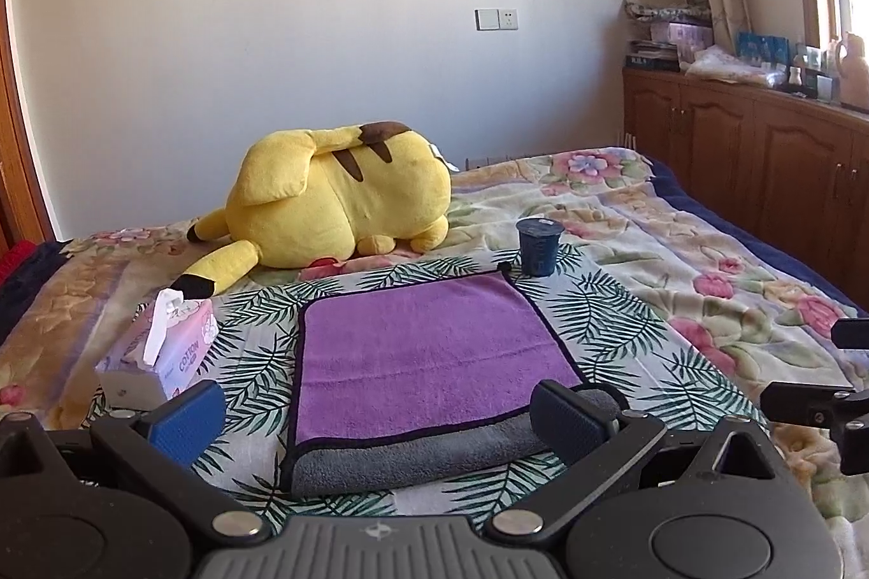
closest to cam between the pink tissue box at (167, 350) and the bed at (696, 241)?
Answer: The pink tissue box.
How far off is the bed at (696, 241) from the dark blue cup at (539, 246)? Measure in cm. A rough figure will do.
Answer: 36 cm.
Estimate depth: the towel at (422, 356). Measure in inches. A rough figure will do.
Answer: 19 in.
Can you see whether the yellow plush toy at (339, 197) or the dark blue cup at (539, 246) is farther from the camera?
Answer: The yellow plush toy.
